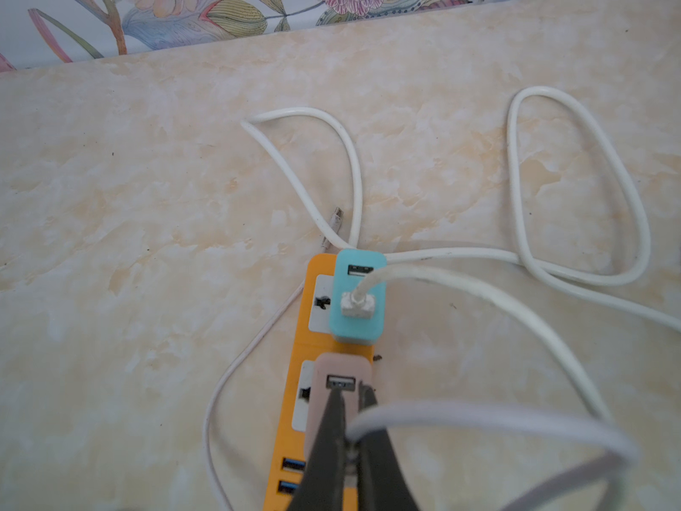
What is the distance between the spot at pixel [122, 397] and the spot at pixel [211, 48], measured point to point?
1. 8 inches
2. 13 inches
2
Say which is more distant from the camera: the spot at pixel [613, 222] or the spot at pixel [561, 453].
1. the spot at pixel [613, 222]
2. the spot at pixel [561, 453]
1
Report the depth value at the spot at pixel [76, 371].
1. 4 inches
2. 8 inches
2
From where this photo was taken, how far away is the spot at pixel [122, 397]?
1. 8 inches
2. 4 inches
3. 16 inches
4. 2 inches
1
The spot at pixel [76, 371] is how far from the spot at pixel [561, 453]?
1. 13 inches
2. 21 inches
1
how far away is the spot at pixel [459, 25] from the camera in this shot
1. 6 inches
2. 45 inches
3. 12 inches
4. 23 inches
3
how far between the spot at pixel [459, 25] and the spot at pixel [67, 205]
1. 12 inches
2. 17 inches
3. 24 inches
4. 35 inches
2
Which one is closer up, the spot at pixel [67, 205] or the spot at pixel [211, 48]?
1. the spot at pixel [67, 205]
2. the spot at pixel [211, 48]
1
